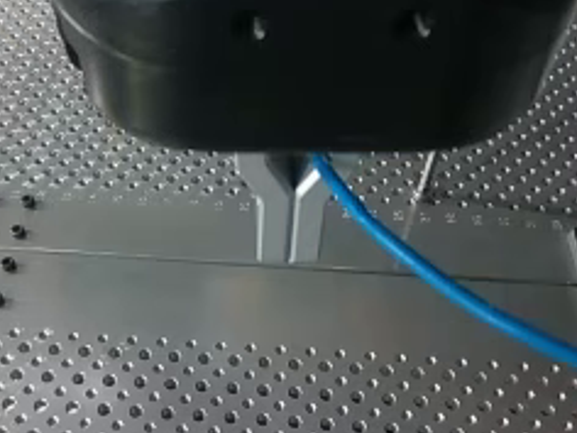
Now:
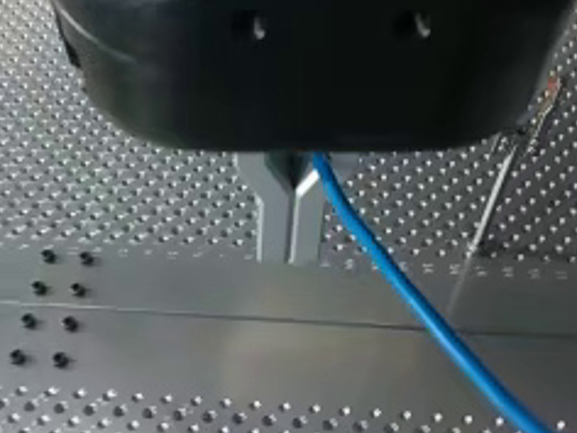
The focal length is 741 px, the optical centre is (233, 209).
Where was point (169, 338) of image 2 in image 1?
[110, 279]
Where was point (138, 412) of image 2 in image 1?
[74, 350]
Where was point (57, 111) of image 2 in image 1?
[6, 58]
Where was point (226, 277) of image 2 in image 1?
[169, 221]
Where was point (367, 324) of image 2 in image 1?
[309, 267]
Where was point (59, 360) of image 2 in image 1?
out of view
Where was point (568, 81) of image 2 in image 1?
hidden
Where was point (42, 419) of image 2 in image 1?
out of view
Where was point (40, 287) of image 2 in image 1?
out of view
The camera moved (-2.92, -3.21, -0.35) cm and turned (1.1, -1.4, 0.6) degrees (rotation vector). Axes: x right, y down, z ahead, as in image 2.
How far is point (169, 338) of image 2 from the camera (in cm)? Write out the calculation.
Same point in image 1: (110, 279)
Lens distortion: small
With the camera's turn undone = (110, 279) rotated by (-1.1, 1.4, -0.6) degrees = (129, 294)
Shift in y = 294 - 338 = -44 px
Pixels from centre = 294 - 209 = 85 px
Depth = (focal length * move down - pixels from centre * move ahead) / shift = (741 * (-3.21) - 85 * (-0.35)) / (-44) = (-2378.61 - (-29.75)) / (-44) = -2348.86 / (-44) = 53.4 cm
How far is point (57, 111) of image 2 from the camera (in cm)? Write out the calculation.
Same point in image 1: (6, 58)
Lens distortion: small
With the camera's turn undone = (6, 58) rotated by (-1.1, 1.4, -0.6) degrees = (25, 76)
Shift in y = 76 - 111 = -35 px
Pixels from centre = 76 - 209 = -133 px
Depth = (focal length * move down - pixels from centre * move ahead) / shift = (741 * (-3.21) - (-133) * (-0.35)) / (-35) = (-2378.61 - 46.55) / (-35) = -2425.16 / (-35) = 69.3 cm
